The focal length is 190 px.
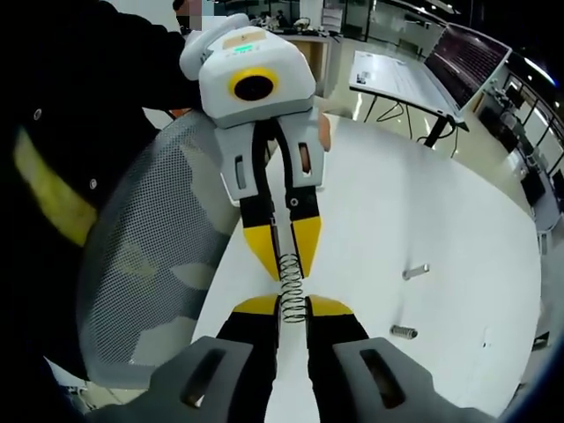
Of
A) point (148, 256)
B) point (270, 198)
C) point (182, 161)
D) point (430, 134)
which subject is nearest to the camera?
point (270, 198)

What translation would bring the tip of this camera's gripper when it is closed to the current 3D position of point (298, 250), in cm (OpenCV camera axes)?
(0.2, -3.6, 0.8)

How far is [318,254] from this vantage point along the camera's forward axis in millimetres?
271

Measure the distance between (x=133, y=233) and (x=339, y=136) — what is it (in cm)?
43.0

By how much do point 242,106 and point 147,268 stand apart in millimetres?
233

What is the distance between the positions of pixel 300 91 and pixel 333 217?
0.225 metres

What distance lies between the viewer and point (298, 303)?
0.395 feet

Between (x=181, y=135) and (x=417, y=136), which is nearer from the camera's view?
(x=181, y=135)

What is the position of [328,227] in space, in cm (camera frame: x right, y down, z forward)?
(6.0, 2.0, 29.0)

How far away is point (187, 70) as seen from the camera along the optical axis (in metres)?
0.080

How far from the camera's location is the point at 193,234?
0.257m

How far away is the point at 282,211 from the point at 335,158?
15.9cm

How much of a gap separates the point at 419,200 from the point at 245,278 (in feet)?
1.155

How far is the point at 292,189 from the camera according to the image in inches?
5.21

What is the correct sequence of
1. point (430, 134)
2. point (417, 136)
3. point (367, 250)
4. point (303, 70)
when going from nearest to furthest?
point (303, 70) < point (367, 250) < point (430, 134) < point (417, 136)

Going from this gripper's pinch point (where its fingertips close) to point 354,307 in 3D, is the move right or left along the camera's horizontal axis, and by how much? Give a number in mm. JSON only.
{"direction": "right", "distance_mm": 88}

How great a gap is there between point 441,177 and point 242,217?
458mm

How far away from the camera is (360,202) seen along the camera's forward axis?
31.0 centimetres

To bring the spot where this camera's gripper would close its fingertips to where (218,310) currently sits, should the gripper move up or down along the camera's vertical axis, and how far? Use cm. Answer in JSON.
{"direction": "down", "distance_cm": 7.8}

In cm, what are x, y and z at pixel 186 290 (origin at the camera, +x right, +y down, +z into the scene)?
(-17.0, 12.4, 25.4)

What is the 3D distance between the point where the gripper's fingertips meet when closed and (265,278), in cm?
14.0

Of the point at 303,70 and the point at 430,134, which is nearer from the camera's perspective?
the point at 303,70

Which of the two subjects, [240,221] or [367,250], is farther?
[240,221]

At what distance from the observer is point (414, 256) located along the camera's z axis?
0.852ft

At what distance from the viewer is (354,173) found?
339 mm

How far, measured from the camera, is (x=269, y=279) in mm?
256

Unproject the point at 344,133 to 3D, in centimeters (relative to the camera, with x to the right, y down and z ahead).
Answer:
(12.6, -19.1, 39.4)
